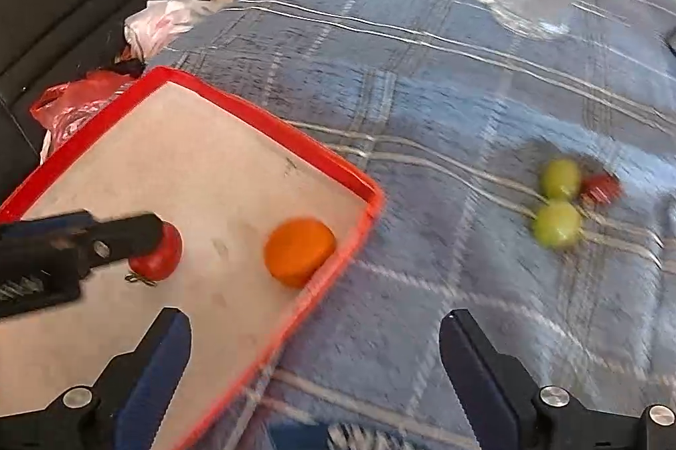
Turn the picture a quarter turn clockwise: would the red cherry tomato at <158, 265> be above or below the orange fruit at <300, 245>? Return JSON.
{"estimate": "above"}
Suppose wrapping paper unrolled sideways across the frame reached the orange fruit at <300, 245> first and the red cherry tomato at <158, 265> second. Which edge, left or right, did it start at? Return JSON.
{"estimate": "right"}
